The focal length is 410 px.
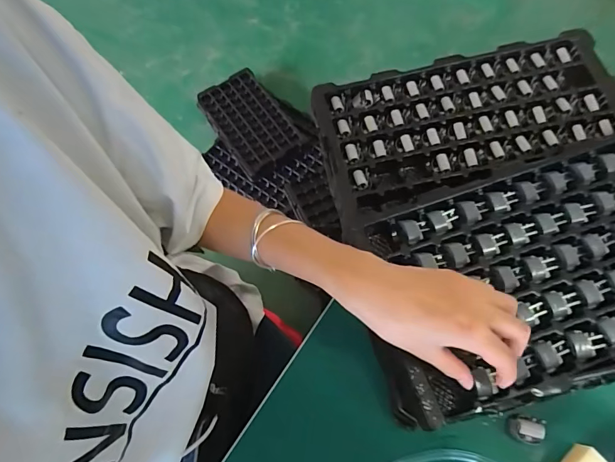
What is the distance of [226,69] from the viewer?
153.7 cm

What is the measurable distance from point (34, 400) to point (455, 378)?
0.295 meters

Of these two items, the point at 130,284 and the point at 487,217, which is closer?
the point at 130,284

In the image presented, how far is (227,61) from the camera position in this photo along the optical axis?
1.568 meters

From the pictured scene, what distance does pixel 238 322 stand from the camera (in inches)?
20.60

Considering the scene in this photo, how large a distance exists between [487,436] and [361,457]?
0.394 feet

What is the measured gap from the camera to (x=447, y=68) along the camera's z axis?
0.516 metres

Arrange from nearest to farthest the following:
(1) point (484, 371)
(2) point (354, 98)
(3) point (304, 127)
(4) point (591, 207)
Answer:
(1) point (484, 371) < (4) point (591, 207) < (2) point (354, 98) < (3) point (304, 127)

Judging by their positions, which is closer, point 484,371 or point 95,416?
point 95,416

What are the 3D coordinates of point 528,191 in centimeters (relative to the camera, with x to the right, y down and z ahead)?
(22.6, -4.0, 41.6)

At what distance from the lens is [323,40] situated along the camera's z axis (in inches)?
60.41

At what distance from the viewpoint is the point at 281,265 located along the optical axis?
373 mm

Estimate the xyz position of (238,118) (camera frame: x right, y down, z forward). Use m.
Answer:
(-0.234, -0.380, 1.368)

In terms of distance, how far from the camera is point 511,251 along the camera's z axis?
39.4 cm

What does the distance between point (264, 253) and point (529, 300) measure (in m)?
0.251

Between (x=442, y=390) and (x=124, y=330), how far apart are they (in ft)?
0.858

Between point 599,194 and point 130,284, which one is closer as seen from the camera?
point 130,284

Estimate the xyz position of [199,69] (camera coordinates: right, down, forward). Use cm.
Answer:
(-42.0, -62.8, 158.3)

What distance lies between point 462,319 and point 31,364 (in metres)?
0.276

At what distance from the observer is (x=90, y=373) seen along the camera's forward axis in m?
0.279

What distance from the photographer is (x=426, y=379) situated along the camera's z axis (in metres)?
0.349

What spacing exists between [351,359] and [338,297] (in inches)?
4.62

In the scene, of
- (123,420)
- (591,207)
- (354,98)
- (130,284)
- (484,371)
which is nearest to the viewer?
(130,284)
